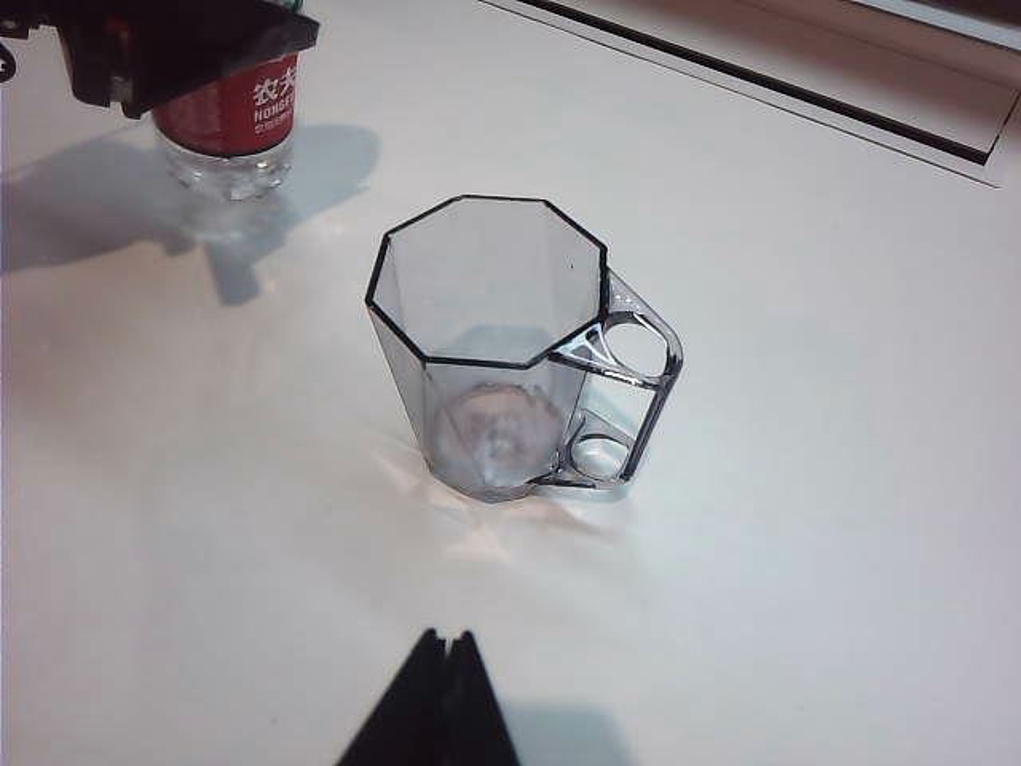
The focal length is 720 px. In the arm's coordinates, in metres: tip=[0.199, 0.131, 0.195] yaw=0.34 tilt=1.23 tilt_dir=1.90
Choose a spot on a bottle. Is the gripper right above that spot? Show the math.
Bottle: at (225, 134)
Spot straight below the gripper: below the picture
Gap right in the picture ≈ -0.125 m
Gap up in the picture ≈ 0.255 m
Picture right, in the arm's axes = (cos(yaw), sin(yaw)) = (cos(0.34), sin(0.34)) = (0.943, 0.333)
Picture up, in the arm's axes = (-sin(yaw), cos(yaw)) = (-0.333, 0.943)
Move = gap right × picture right + gap up × picture up = -0.125 × (0.943, 0.333) + 0.255 × (-0.333, 0.943) = (-0.203, 0.199) m
Target = tip + move = (0.199, 0.131) + (-0.203, 0.199) = (-0.004, 0.330) m
Length of the move = √((-0.203)² + 0.199²) = 0.284 m
Lined up (within 0.02 m)? 0.284 ≥ 0.02, so no
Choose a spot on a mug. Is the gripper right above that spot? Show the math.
Mug: at (495, 299)
Spot straight below the gripper: below the picture
Gap right in the picture ≈ -0.001 m
Gap up in the picture ≈ 0.175 m
Picture right, in the arm's axes = (cos(yaw), sin(yaw)) = (cos(0.34), sin(0.34)) = (0.943, 0.333)
Picture up, in the arm's axes = (-sin(yaw), cos(yaw)) = (-0.333, 0.943)
Move = gap right × picture right + gap up × picture up = -0.001 × (0.943, 0.333) + 0.175 × (-0.333, 0.943) = (-0.059, 0.165) m
Target = tip + move = (0.199, 0.131) + (-0.059, 0.165) = (0.140, 0.296) m
Length of the move = √((-0.059)² + 0.165²) = 0.175 m
Lined up (within 0.02 m)? 0.175 ≥ 0.02, so no
